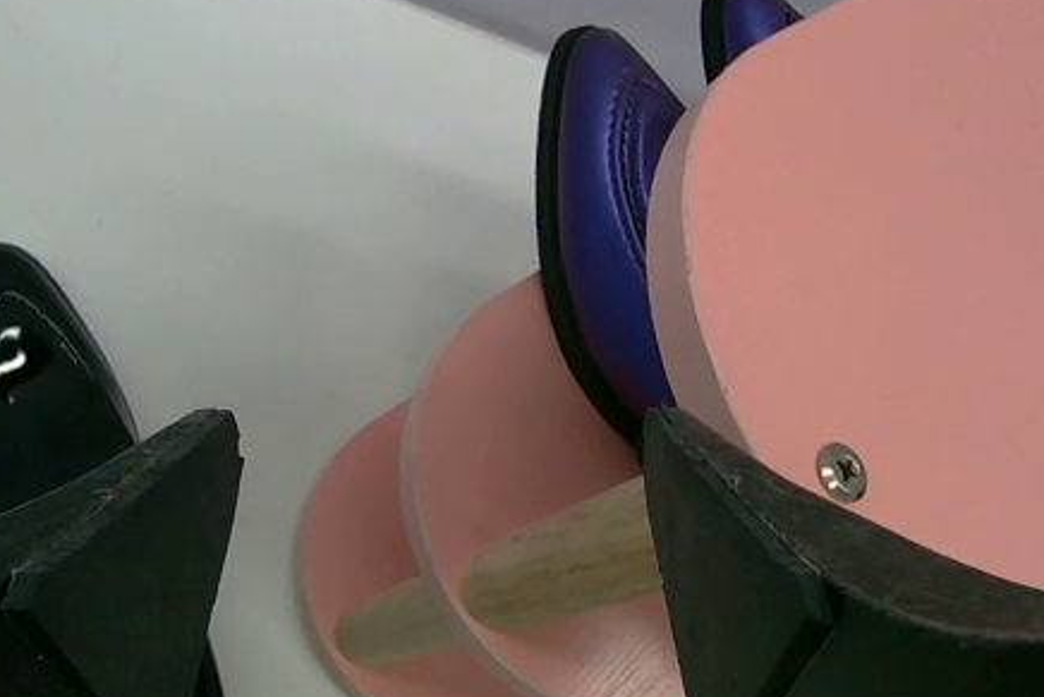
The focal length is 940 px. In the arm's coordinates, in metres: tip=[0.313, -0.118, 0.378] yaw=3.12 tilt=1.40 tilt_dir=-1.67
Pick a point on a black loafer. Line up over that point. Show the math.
Black loafer: pixel (25, 398)
Where the gripper would land: (147, 686)
Error right in the picture ≈ -0.079 m
Error up in the picture ≈ 0.116 m
Picture right, in the arm's axes = (cos(yaw), sin(yaw)) = (cos(3.12), sin(3.12)) = (-1.000, 0.022)
Picture up, in the arm's axes = (-sin(yaw), cos(yaw)) = (-0.022, -1.000)
Move = error right × picture right + error up × picture up = -0.079 × (-1.000, 0.022) + 0.116 × (-0.022, -1.000) = (0.076, -0.118) m
Target = tip + move = (0.313, -0.118) + (0.076, -0.118) = (0.389, -0.236) m
Length of the move = √(0.076² + (-0.118)²) = 0.140 m
Lined up before the move (within 0.02 m)? 0.140 ≥ 0.02, so no
